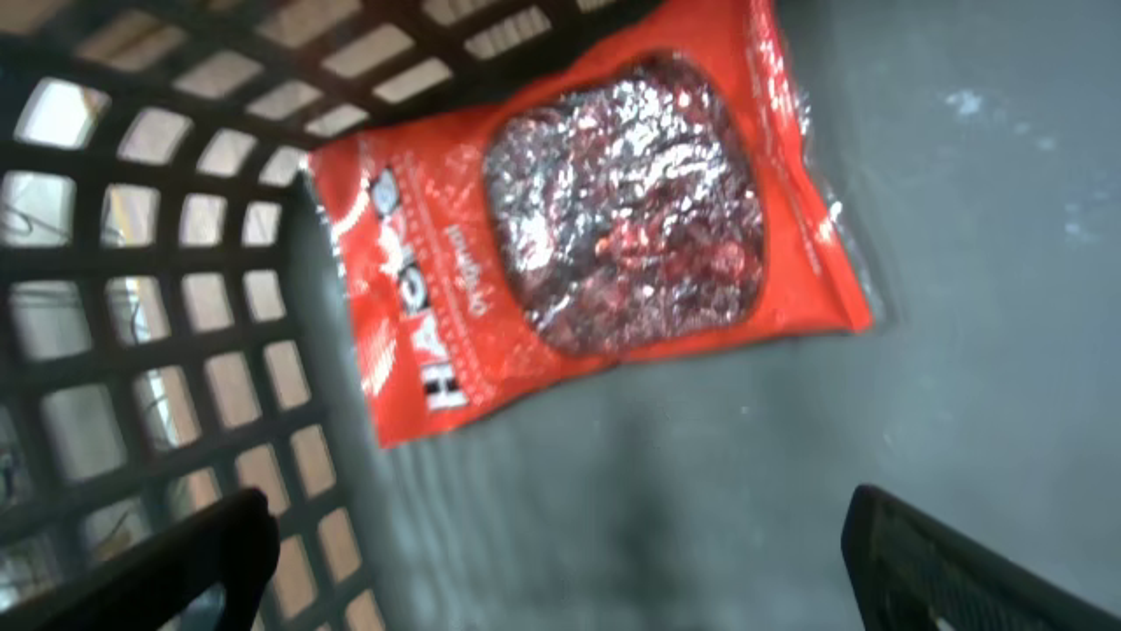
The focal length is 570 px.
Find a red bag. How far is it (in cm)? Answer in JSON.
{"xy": [582, 226], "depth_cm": 16.8}
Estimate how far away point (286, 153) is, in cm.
20.4
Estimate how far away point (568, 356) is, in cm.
17.8
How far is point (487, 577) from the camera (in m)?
0.23
